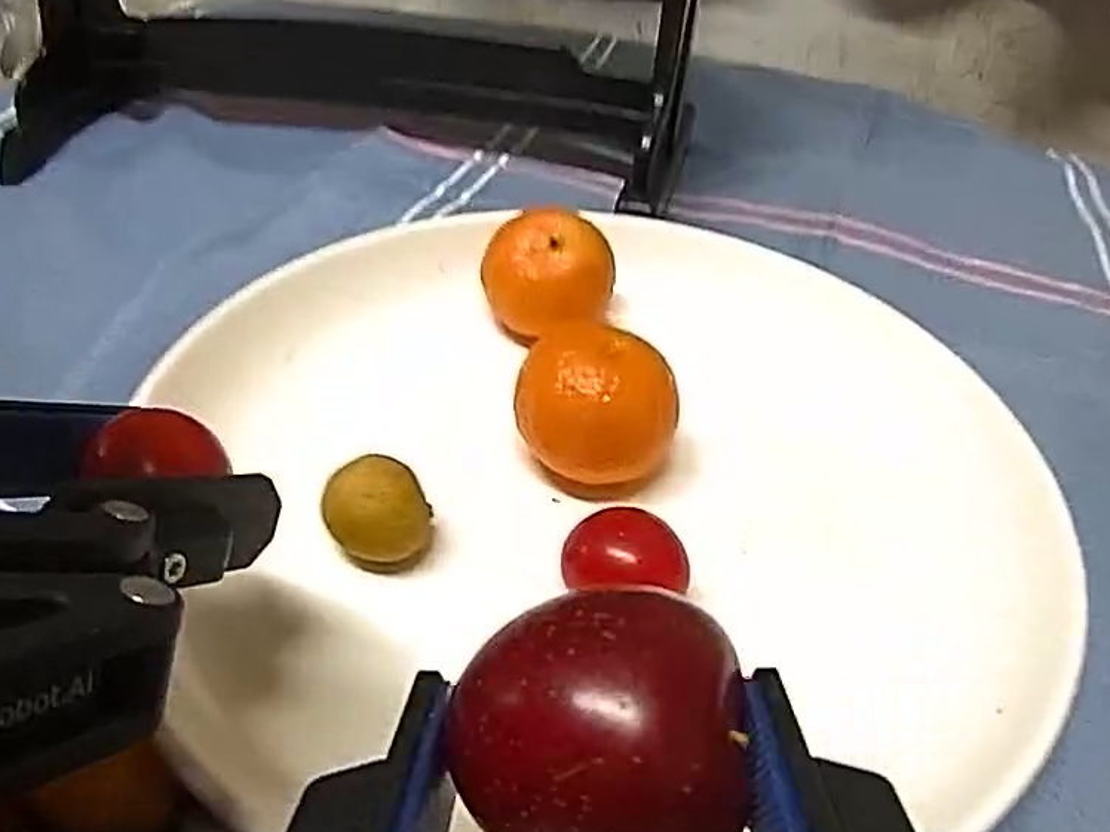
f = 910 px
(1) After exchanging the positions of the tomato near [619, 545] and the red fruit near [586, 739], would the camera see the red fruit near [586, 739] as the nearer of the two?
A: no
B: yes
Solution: A: no
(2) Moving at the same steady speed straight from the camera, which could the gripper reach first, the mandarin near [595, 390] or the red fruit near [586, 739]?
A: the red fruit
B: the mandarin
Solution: A: the red fruit
